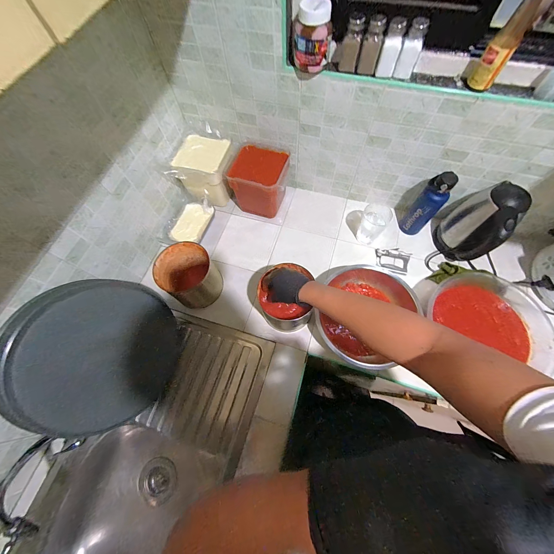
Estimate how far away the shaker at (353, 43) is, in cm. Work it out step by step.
Opposite edges: (358, 13), (344, 72)
True span ≈ 13.6 cm
Apparent span = sqrt((358 - 344)^2 + (72 - 13)^2) = 61 px
Focal length ≈ 240 px
Depth = focal length * true span / apparent span = 240 * 13.6 / 61 = 53.5 cm
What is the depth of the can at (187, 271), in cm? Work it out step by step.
Opposite edges: (152, 276), (222, 276)
True span ≈ 21.4 cm
Apparent span = 222 - 152 = 70 px
Depth = focal length * true span / apparent span = 240 * 21.4 / 70 = 73.4 cm
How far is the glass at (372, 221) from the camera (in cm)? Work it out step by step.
Opposite edges: (384, 205), (359, 242)
True span ≈ 14.7 cm
Apparent span = sqrt((384 - 359)^2 + (242 - 205)^2) = 45 px
Depth = focal length * true span / apparent span = 240 * 14.7 / 45 = 78.4 cm
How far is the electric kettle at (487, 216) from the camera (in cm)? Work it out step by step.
Opposite edges: (444, 256), (520, 186)
True span ≈ 30.7 cm
Apparent span = sqrt((520 - 444)^2 + (256 - 186)^2) = 103 px
Depth = focal length * true span / apparent span = 240 * 30.7 / 103 = 71.5 cm
